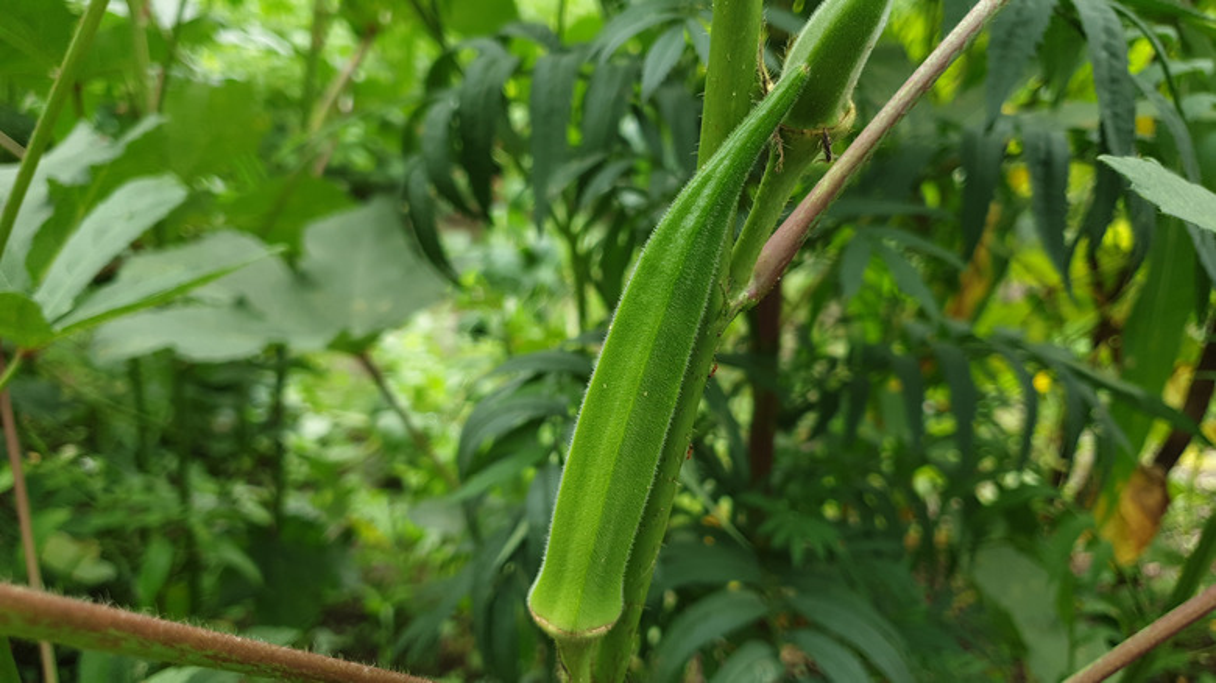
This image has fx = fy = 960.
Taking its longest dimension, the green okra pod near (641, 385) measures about 6 inches.
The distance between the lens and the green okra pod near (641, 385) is 9 inches.
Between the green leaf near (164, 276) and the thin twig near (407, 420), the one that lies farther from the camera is the thin twig.
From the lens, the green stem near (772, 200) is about 8 inches away.
